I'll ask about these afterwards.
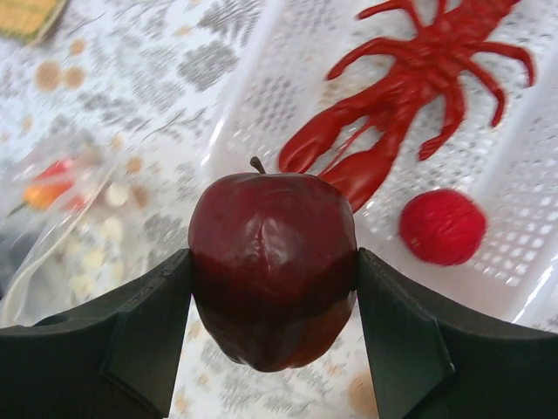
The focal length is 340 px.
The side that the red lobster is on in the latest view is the right.
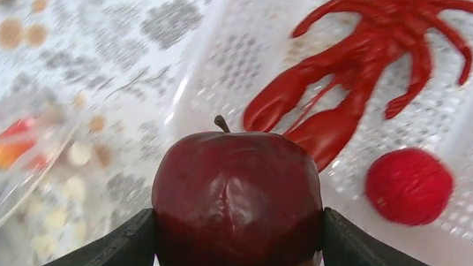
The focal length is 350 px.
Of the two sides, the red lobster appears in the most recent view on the right.
